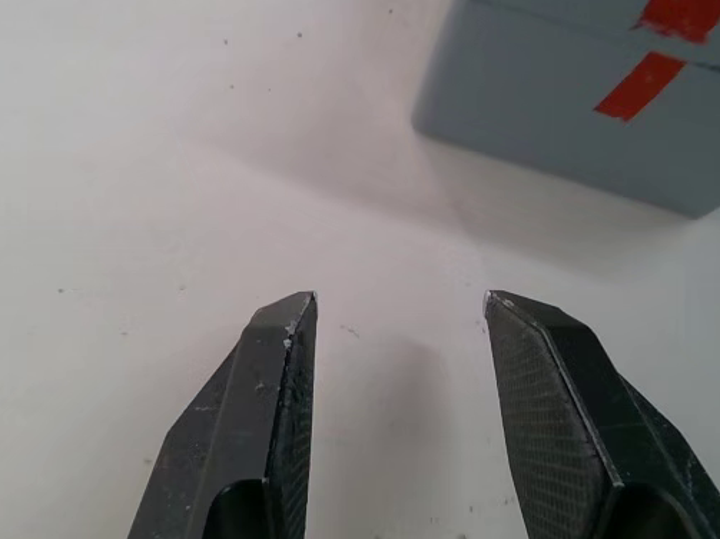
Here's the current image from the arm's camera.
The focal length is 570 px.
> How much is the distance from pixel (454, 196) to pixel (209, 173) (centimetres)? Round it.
About 6 cm.
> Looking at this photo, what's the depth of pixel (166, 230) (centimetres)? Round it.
About 12 cm.
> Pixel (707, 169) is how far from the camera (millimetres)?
About 126 mm.
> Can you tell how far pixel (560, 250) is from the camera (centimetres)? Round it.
About 13 cm.
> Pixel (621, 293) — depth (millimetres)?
About 131 mm.
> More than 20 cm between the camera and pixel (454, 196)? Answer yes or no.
No.
